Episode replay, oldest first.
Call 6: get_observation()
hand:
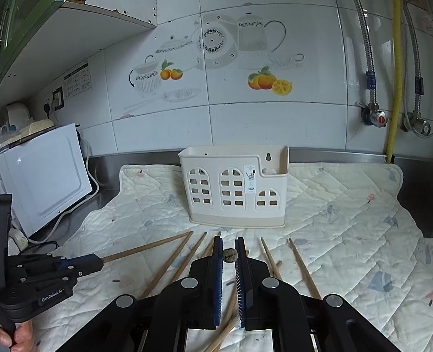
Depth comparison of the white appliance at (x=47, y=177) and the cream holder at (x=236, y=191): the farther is the white appliance.
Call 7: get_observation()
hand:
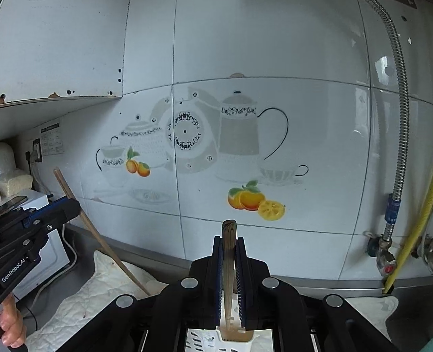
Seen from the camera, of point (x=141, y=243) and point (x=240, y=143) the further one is point (x=141, y=243).
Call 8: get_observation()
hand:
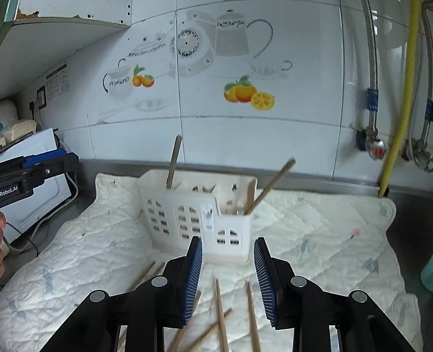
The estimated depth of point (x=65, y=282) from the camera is 284 mm.
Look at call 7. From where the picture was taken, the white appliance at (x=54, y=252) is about 473 mm away.
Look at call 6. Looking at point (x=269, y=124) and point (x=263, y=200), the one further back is point (x=269, y=124).
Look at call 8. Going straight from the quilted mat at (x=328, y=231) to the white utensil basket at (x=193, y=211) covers 290 mm.
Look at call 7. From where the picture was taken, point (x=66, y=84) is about 249 mm away.
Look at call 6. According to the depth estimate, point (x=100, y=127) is 615 mm from the camera.
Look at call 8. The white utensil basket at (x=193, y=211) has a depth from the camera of 309 mm.
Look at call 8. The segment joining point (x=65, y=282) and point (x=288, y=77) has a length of 577 mm.
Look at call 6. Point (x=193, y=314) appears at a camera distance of 61 mm.
